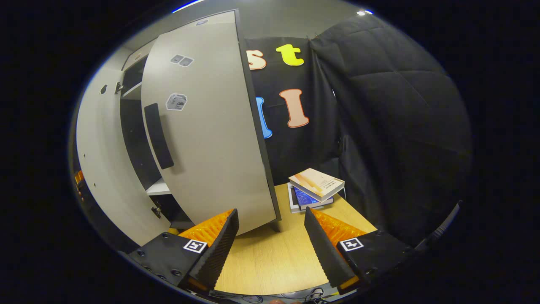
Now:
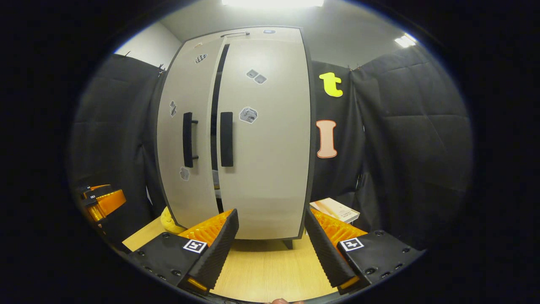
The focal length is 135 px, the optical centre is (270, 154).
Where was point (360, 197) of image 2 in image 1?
[345, 162]
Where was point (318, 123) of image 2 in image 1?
[281, 94]
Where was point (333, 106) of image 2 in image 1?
[296, 74]
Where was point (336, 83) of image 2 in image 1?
[296, 53]
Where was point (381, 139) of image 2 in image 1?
[353, 100]
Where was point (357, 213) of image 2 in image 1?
[341, 182]
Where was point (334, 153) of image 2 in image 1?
[306, 120]
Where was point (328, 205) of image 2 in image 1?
[309, 177]
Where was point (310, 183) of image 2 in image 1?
[265, 155]
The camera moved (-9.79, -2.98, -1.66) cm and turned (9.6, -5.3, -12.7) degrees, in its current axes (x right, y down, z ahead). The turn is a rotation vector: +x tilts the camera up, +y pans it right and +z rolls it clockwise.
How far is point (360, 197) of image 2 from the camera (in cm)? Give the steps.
In image 1: (345, 162)
Lens distortion: too large to triangulate
Estimated depth: about 81.9 cm
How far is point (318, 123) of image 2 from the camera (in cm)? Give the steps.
In image 1: (281, 94)
Lens distortion: too large to triangulate
Estimated depth: about 86.0 cm
